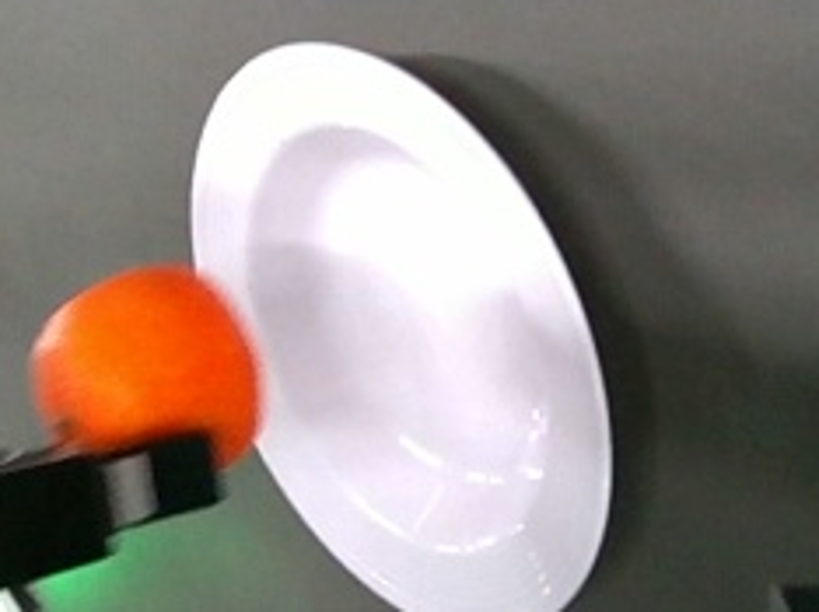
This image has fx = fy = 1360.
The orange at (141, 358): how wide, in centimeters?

7.3

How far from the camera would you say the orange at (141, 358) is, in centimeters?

43.0

